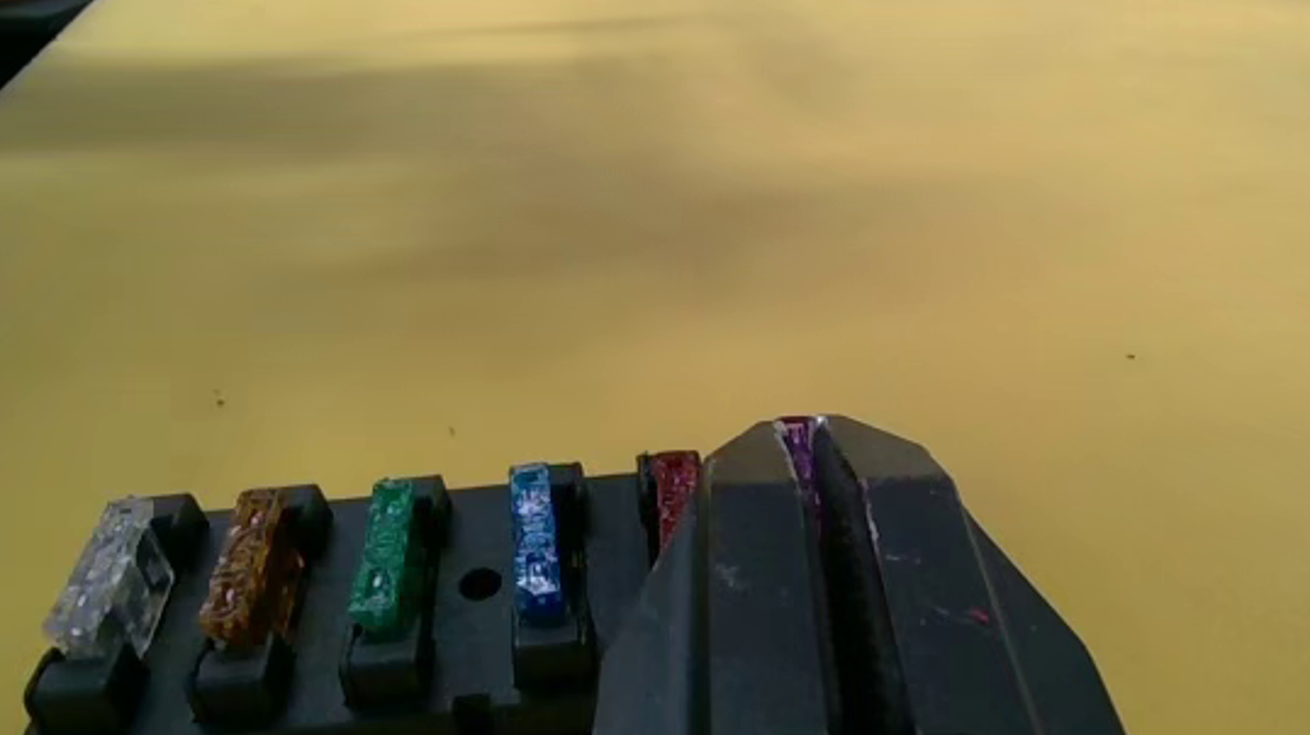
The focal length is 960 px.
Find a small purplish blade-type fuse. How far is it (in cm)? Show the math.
Position in the image: (113, 602)
Opposite edges: (84, 657), (152, 529)
Size in pixels = √((152 - 84)² + (657 - 529)²) = 145 px
Physical size ≈ 1.6 cm
Distance = focal length · physical size / size in pixels = 960 · 1.6 / 145 = 10.6 cm
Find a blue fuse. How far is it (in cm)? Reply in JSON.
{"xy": [539, 580], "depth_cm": 10.7}
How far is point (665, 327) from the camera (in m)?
0.19
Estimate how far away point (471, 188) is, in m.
0.24
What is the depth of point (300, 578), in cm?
11.8
